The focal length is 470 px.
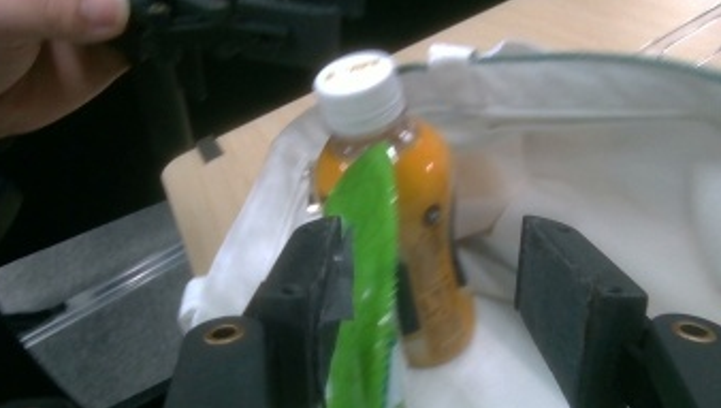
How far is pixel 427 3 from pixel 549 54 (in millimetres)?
1285

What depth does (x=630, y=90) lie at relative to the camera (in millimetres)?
166

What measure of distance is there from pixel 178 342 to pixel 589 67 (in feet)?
3.952

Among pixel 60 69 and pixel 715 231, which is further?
pixel 60 69

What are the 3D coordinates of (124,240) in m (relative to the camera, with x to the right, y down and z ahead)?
(-0.742, 0.116, 1.507)

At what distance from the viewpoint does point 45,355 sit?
1.248 meters

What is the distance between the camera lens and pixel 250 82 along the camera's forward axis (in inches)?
46.22

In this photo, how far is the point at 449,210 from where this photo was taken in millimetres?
192

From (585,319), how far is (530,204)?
0.764 feet

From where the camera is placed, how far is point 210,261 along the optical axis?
36.7 centimetres

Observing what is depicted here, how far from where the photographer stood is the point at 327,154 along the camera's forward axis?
0.606 ft

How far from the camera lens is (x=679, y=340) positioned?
0.059m

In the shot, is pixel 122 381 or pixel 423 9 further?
pixel 423 9

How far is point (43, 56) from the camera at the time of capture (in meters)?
0.237

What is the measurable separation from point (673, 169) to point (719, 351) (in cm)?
16.7

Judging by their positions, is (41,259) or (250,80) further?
(41,259)

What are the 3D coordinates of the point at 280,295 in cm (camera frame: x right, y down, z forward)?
(-1.2, 1.4, 7.0)

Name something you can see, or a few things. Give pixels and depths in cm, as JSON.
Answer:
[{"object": "orange bottle", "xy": [408, 229], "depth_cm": 18.5}]
